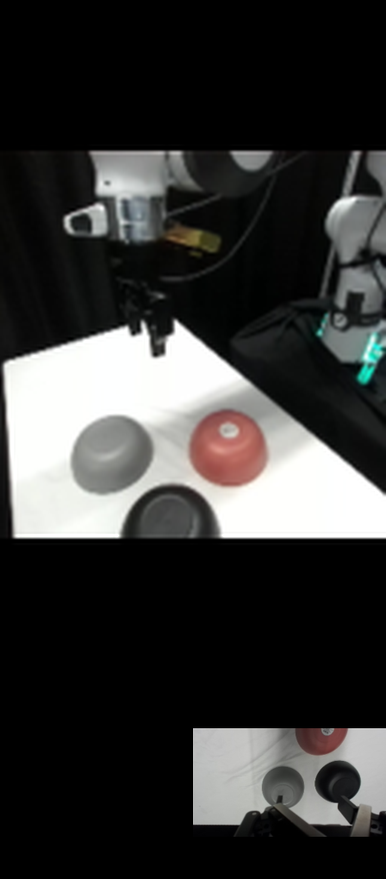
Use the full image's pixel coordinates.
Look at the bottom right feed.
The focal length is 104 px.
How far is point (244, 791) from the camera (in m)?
0.44
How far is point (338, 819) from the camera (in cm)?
51.3
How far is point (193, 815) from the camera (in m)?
0.47
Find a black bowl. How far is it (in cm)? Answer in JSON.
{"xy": [337, 782], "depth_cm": 38.5}
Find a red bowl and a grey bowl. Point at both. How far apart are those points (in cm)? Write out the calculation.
Red bowl: at (320, 738), depth ≈ 33.8 cm
Grey bowl: at (283, 786), depth ≈ 37.0 cm
Offset in the image plane ≈ 19.9 cm
Depth offset = 37.0 − 33.8 = 3.2 cm
Straight-line distance = √(offset in the image plane² + depth offset²) = √(19.9² + 3.2²) = 20.2 cm
